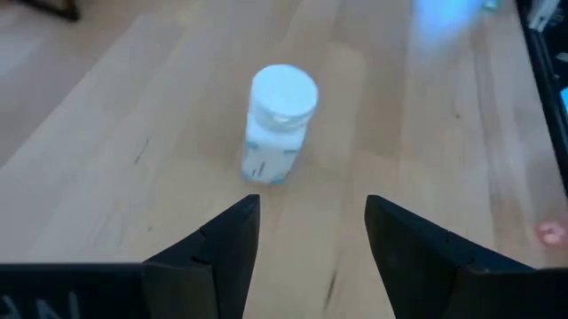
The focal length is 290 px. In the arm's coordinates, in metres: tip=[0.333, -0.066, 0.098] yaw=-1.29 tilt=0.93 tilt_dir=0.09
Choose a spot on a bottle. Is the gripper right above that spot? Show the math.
Bottle: pixel (277, 123)
Where the gripper would land: (264, 269)
Error right in the picture ≈ -0.010 m (measured parallel to the ground, though from here the point appears right of the landing spot)
Error up in the picture ≈ 0.063 m
Picture right, in the arm's axes = (cos(yaw), sin(yaw)) = (cos(-1.29), sin(-1.29)) = (0.277, -0.961)
Picture up, in the arm's axes = (-sin(yaw), cos(yaw)) = (0.961, 0.277)
Move = error right × picture right + error up × picture up = -0.010 × (0.277, -0.961) + 0.063 × (0.961, 0.277) = (0.058, 0.027) m
New position = tip + move = (0.333, -0.066) + (0.058, 0.027) = (0.391, -0.039) m
Length of the move = √(0.058² + 0.027²) = 0.064 m
Lined up (within 0.02 m)? 0.064 ≥ 0.02, so no
